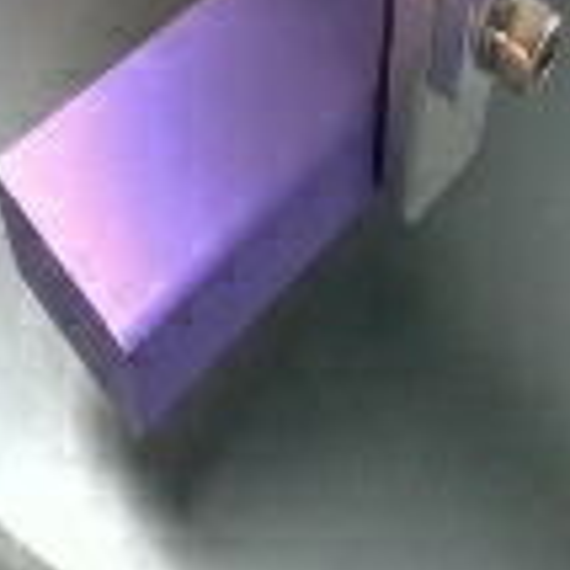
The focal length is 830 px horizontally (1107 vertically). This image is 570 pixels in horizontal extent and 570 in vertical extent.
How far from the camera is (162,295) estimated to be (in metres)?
0.12

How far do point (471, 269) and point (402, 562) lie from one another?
0.168 ft

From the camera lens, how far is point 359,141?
13.8 cm

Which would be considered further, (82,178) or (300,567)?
(300,567)

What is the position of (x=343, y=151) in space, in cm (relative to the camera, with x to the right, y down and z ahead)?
(1.0, -1.6, 13.4)

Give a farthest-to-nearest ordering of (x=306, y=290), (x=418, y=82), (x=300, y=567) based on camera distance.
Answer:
(x=306, y=290) → (x=300, y=567) → (x=418, y=82)

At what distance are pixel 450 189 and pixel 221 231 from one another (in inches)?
3.11

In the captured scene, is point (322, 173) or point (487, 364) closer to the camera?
point (322, 173)

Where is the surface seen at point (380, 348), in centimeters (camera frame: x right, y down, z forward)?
(1.9, 1.0, 16.8)

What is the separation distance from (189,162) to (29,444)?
5.8 centimetres

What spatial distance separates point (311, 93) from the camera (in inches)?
5.23

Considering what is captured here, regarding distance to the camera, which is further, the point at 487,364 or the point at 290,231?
the point at 487,364

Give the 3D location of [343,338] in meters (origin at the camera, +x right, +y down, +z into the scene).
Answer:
(0.012, 0.008, 0.169)

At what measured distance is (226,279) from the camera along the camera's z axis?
126 millimetres

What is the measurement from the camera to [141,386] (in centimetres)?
12.1

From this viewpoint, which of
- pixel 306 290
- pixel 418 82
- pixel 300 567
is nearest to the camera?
pixel 418 82

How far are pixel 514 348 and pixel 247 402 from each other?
55mm

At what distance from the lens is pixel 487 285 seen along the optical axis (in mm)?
175

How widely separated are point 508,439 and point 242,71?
7.5 centimetres

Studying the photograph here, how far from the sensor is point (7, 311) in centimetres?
16.8

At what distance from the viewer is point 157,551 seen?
0.15 m

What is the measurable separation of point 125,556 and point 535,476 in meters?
0.08

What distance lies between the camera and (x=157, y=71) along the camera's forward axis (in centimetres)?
13.5
